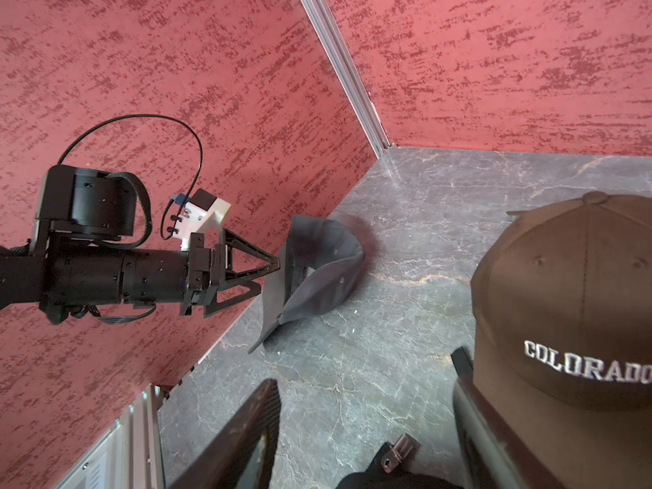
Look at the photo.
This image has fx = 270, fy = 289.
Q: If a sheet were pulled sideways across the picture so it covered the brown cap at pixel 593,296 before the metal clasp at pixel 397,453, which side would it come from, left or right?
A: right
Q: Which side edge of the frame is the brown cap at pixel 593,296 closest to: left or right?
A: right
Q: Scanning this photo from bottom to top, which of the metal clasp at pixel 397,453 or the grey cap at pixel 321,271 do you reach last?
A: the grey cap
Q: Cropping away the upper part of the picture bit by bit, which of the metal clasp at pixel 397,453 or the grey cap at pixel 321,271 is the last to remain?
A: the metal clasp
